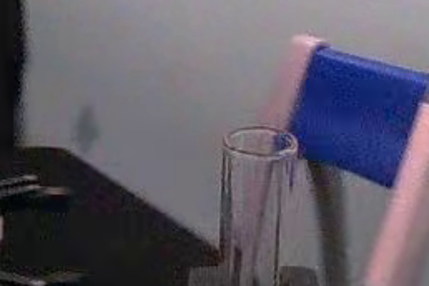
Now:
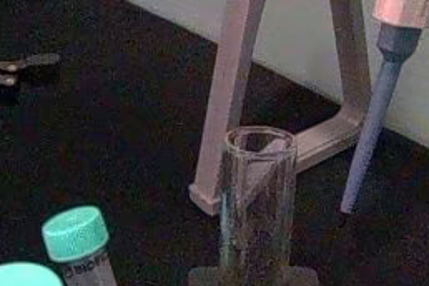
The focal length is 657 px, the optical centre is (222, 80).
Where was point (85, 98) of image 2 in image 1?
out of view
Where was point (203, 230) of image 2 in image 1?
out of view
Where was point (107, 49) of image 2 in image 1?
[100, 237]
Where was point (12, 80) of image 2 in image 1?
out of view
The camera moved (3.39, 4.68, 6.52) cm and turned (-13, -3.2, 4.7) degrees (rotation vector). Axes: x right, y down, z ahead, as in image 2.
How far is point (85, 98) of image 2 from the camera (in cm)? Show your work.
Match in image 1: out of view, so can't triangulate
Depth ≈ 58.0 cm
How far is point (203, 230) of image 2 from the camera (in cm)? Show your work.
Match in image 1: out of view, so can't triangulate
Depth ≈ 41.5 cm
